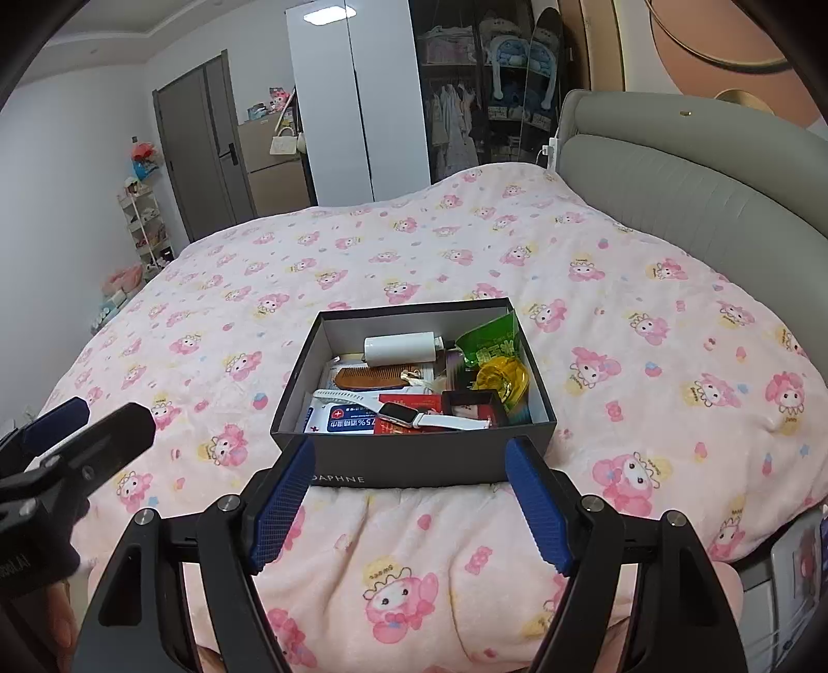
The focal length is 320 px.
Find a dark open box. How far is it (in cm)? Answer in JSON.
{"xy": [414, 458], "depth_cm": 31.9}
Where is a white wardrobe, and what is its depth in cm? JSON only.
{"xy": [352, 104], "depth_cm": 153.0}
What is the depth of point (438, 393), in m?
0.42
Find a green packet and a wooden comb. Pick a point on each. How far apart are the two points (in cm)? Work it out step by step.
Green packet: pixel (489, 342), depth ≈ 42.5 cm
Wooden comb: pixel (370, 378), depth ≈ 44.9 cm
Gap in the image plane ≈ 17.2 cm
Depth gap = 44.9 − 42.5 = 2.4 cm
Distance = √(gap in the image plane² + depth gap²) = √(17.2² + 2.4²) = 17.4 cm
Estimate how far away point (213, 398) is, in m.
0.50
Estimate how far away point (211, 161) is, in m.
2.05
